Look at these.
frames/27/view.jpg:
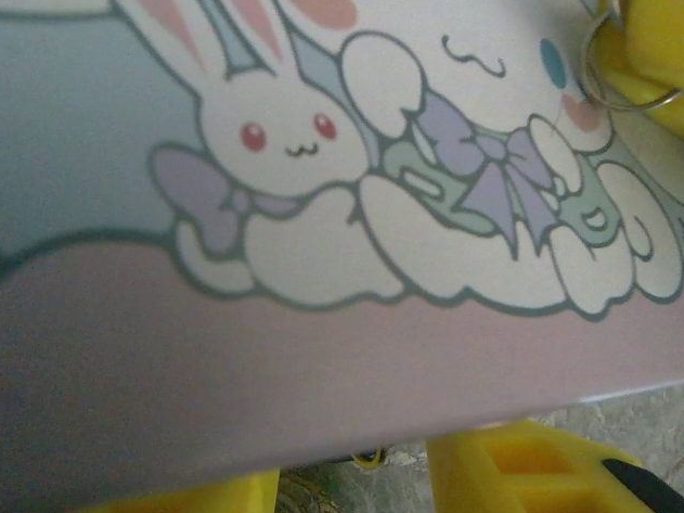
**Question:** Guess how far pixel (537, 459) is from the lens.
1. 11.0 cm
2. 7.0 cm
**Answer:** 2

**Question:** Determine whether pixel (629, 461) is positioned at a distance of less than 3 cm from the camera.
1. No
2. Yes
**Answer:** 1

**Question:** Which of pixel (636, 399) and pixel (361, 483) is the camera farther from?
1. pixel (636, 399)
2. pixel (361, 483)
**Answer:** 1

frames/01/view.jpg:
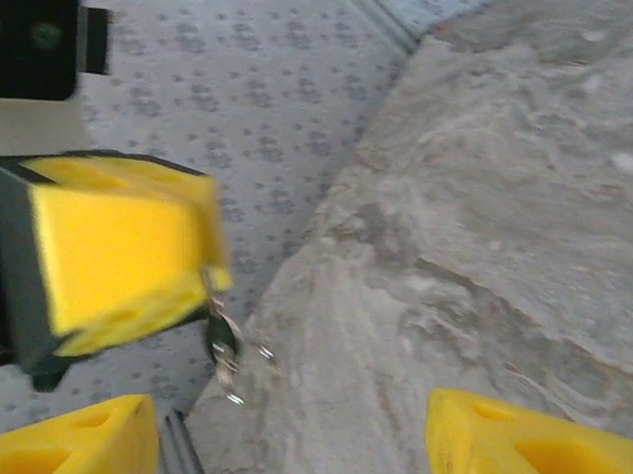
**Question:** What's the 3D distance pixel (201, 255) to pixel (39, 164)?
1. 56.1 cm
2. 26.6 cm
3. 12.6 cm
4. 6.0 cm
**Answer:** 4

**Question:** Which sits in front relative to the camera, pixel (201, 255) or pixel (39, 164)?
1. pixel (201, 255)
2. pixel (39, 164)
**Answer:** 1

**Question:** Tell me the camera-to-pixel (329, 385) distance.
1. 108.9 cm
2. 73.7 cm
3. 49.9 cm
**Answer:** 3

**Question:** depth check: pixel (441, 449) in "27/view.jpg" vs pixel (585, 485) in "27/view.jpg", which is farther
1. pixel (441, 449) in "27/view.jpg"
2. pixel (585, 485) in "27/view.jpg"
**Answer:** 1

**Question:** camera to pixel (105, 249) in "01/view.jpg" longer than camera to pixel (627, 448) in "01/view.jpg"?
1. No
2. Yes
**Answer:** 2

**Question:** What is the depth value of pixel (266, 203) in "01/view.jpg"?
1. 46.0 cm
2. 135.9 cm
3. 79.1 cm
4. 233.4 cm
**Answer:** 3

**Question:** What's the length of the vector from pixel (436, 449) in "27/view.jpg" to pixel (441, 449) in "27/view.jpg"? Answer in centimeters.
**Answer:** 0.6 cm

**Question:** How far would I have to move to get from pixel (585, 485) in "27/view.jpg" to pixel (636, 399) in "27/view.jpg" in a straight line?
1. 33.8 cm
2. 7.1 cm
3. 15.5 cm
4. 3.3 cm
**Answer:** 3

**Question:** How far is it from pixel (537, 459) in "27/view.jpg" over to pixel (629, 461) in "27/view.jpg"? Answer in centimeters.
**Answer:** 1.3 cm

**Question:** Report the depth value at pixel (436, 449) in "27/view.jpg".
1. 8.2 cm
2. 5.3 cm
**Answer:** 1

